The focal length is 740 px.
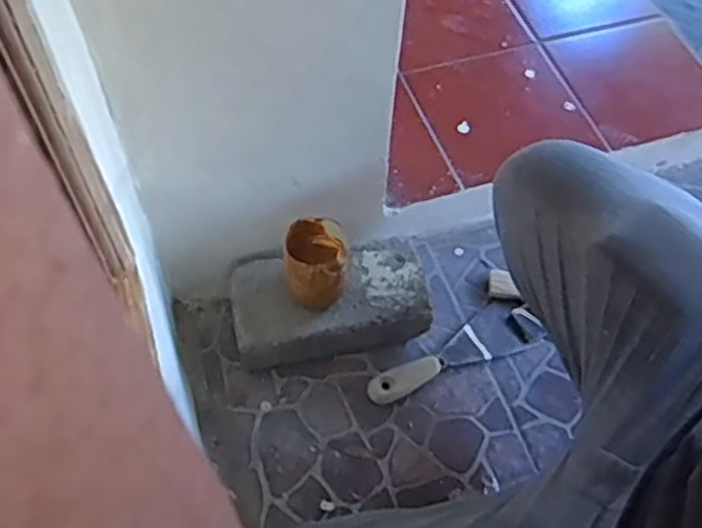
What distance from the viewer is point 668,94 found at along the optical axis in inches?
38.55

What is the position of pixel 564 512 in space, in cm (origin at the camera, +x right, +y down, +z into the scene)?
(14.4, 16.7, 50.0)

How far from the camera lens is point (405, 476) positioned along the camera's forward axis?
0.739 metres

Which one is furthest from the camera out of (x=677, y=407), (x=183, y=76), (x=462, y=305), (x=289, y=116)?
(x=462, y=305)

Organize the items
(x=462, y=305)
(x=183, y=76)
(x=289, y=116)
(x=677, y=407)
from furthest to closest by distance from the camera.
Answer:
(x=462, y=305) → (x=289, y=116) → (x=183, y=76) → (x=677, y=407)

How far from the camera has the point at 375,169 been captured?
0.763m

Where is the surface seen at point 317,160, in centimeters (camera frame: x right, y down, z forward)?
(-3.3, -10.2, 72.8)

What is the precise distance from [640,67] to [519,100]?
7.50 inches

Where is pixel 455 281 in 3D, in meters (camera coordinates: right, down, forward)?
(0.122, 0.020, 0.865)

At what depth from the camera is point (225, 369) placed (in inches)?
31.17

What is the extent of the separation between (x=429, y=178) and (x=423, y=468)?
33.5cm

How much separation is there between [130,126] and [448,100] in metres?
0.462

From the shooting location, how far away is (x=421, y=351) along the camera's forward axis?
814 millimetres

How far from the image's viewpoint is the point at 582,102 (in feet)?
3.106

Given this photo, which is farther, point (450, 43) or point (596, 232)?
point (450, 43)

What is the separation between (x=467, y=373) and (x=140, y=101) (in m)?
0.435

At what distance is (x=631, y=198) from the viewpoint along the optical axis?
1.962 ft

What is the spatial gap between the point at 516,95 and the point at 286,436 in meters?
0.511

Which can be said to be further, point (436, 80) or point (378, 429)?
point (436, 80)

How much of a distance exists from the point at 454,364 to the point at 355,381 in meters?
0.109

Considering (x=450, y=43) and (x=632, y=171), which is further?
(x=450, y=43)

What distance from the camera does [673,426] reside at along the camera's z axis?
50.4 centimetres

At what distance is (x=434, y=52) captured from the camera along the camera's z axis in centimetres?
98.7
